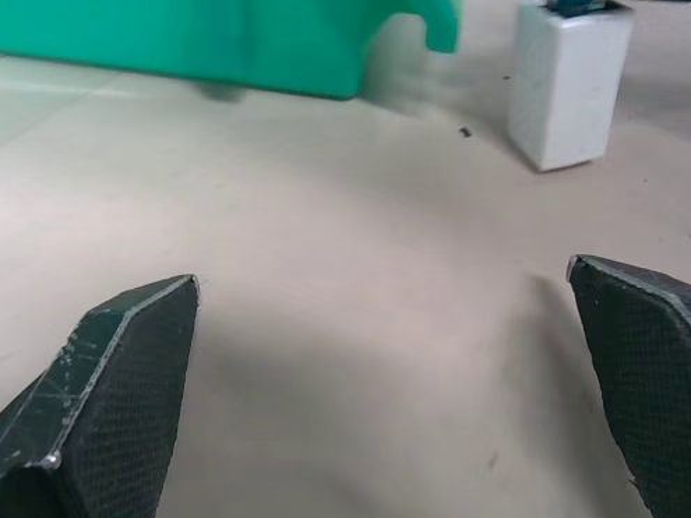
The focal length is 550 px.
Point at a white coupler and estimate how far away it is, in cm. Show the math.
Position in the image: (568, 83)
Opposite edges: (510, 77), (617, 89)
Size in the image = sqrt((617 - 510)^2 + (89 - 77)^2) = 108 px
True size: about 2.5 cm
Distance = focal length * true size / size in the image = 550 * 2.5 / 108 = 12.7 cm
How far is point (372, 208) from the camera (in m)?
0.128
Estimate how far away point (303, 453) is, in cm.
8.8
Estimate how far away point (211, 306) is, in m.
0.108
